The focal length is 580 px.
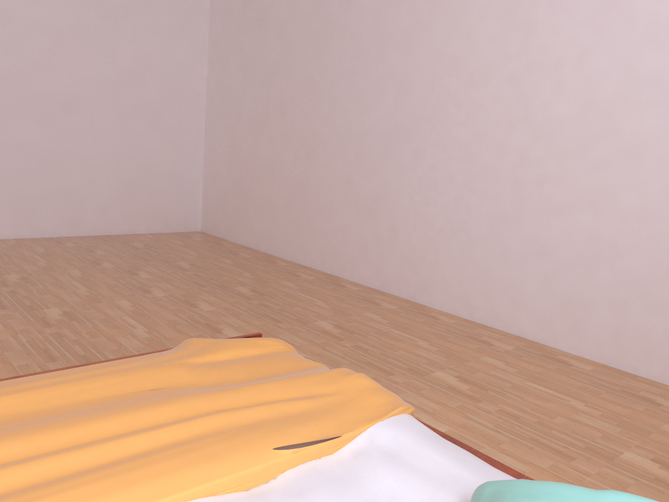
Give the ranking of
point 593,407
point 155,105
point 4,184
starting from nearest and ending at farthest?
point 593,407 < point 4,184 < point 155,105

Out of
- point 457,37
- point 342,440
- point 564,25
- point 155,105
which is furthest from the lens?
point 155,105

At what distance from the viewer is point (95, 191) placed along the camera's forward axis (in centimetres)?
505

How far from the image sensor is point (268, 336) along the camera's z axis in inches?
112

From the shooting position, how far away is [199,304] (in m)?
3.30

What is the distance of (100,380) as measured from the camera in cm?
142

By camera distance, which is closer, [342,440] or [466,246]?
[342,440]

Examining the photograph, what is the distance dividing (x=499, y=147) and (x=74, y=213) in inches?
142

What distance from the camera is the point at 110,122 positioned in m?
5.02

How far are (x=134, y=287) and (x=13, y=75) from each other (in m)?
2.23

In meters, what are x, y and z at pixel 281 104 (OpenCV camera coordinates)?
(-0.43, -1.18, 4.69)

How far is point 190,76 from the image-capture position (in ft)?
17.8

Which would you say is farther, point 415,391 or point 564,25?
point 564,25

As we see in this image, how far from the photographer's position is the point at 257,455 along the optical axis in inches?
44.8

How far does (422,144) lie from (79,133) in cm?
299

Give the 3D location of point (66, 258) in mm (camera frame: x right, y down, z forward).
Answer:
(-1921, 54, 4151)

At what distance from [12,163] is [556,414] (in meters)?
4.34

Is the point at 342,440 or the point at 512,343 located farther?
the point at 512,343

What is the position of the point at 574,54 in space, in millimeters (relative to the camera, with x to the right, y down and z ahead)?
(1193, -975, 2878)

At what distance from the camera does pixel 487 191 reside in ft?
10.8

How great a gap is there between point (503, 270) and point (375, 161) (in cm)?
120

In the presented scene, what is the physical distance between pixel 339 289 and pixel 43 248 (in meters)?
2.34

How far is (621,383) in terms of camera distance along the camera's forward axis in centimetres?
262
